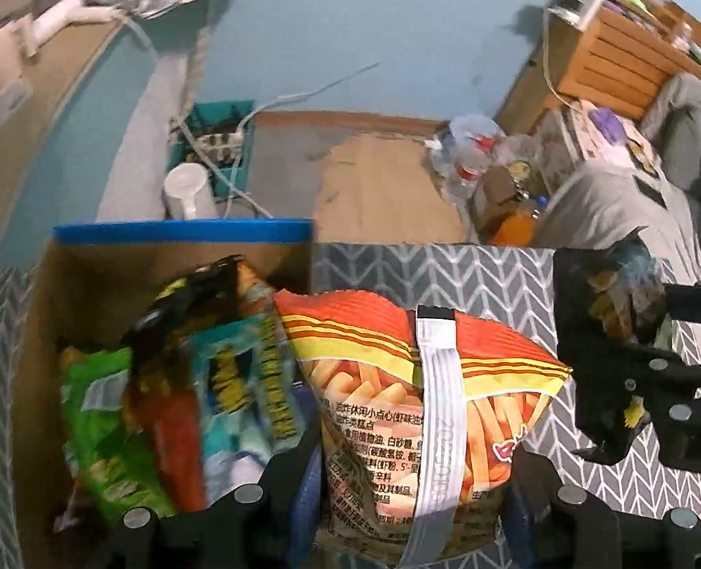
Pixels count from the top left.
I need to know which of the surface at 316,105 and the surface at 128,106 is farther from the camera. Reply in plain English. Of the surface at 316,105 and the surface at 128,106, the one farther from the camera is the surface at 316,105.
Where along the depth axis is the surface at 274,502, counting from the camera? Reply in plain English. In camera coordinates, the surface at 274,502 has a depth of 0.073 m.
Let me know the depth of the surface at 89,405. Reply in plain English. Measured from the camera, the surface at 89,405 is 0.197 m away.
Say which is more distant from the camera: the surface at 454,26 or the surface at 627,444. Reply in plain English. Between the surface at 454,26 and the surface at 627,444, the more distant from the lens is the surface at 454,26.
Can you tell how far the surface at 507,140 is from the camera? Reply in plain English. Relative to the camera, the surface at 507,140 sits at a depth of 1.153 m.
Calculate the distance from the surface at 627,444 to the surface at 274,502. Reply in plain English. The Euclidean distance from the surface at 627,444 to the surface at 274,502 measures 0.141 m.
